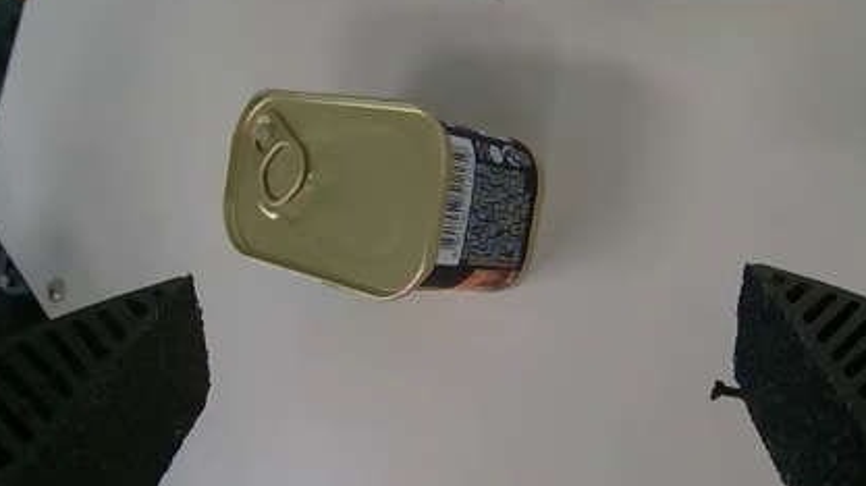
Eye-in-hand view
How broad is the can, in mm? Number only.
56
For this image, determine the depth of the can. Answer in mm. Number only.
242
